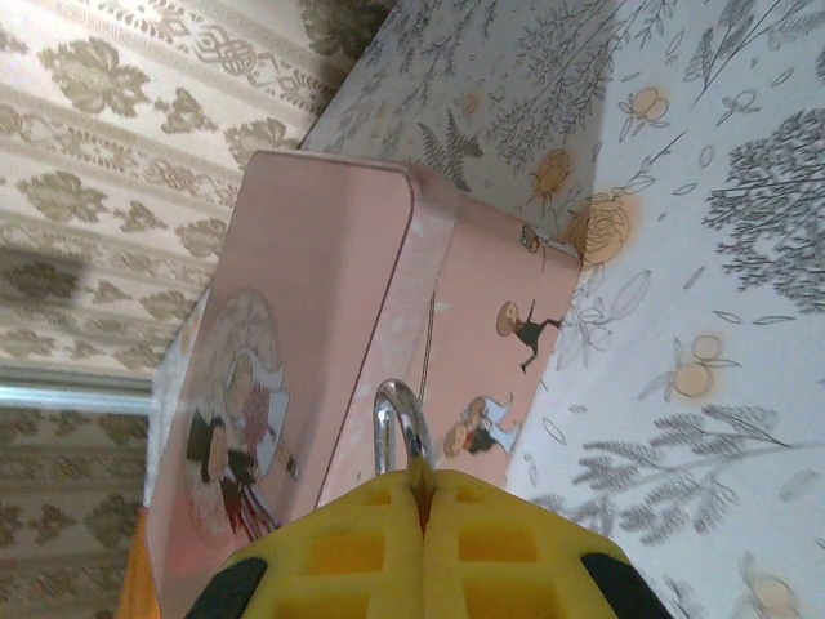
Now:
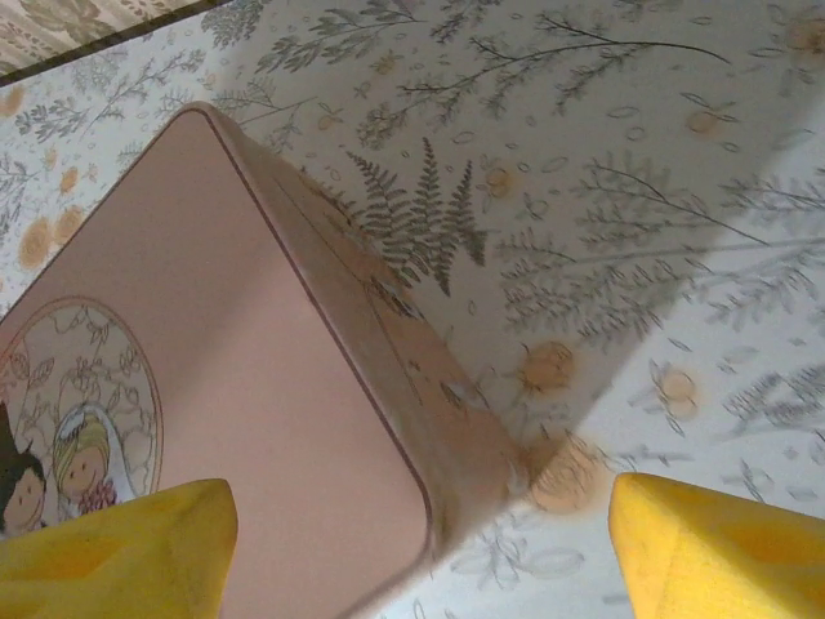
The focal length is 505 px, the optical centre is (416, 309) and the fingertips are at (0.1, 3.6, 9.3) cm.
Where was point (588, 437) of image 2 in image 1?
[604, 188]
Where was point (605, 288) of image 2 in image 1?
[563, 94]
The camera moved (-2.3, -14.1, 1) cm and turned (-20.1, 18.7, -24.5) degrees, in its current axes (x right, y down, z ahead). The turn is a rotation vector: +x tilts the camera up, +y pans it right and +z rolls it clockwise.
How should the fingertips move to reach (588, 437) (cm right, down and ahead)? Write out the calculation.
In image 1: (604, 188)
Lens distortion: small
Without the rotation = (604, 188) rotated by (20.1, -18.7, 24.5) degrees = (519, 63)
Parallax in y = 63 - 437 = -374 px
Pixels from centre = 63 - 309 = -246 px
Depth = (focal length · move down - pixels from centre · move ahead) / parallax = (505 · (-14.1) - (-246) · 1) / (-374) = (-7120.5 - (-246)) / (-374) = -6874.5 / (-374) = 18.4 cm
Right of the camera = (x - centre x) · depth / focal length = (588 - 416) · 18.4 / 505 = 6.3 cm
Down from the camera = (y - centre y) · depth / focal length = (437 - 309) · 18.4 / 505 = 4.7 cm
Offset = (right, down, depth) - fingertips = (6.3, 4.7, 18.4) - (0.1, 3.6, 9.3) = (6.2, 1.1, 9.1) cm
Between the fingers? no
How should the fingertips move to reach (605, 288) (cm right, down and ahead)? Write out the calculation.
In image 1: (563, 94)
Lens distortion: small
Without the rotation = (563, 94) rotated by (20.1, -18.7, 24.5) degrees = (536, -65)
Parallax in y = -65 - 288 = -353 px
Pixels from centre = -65 - 309 = -374 px
Depth = (focal length · move down - pixels from centre · move ahead) / parallax = (505 · (-14.1) - (-374) · 1) / (-353) = (-7120.5 - (-374)) / (-353) = -6746.5 / (-353) = 19.1 cm
Right of the camera = (x - centre x) · depth / focal length = (605 - 416) · 19.1 / 505 = 7.1 cm
Down from the camera = (y - centre y) · depth / focal length = (288 - 309) · 19.1 / 505 = -0.8 cm
Offset = (right, down, depth) - fingertips = (7.1, -0.8, 19.1) - (0.1, 3.6, 9.3) = (7.0, -4.4, 9.8) cm
Between the fingers? no
